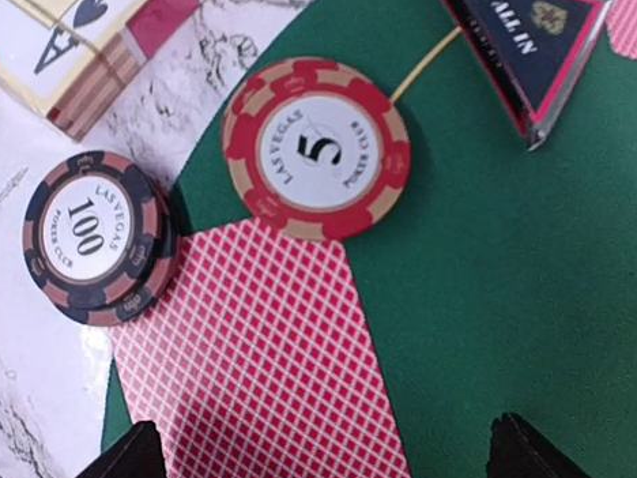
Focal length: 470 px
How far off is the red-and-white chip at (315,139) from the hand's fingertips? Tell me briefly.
The fingertips are 6.8 cm from the red-and-white chip at (315,139).
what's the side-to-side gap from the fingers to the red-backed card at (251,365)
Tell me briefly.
Probably 1.8 cm to the left.
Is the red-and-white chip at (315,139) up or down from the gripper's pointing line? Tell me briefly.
You'd move up.
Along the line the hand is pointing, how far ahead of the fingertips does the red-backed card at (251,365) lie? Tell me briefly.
Looks like 1.9 cm.
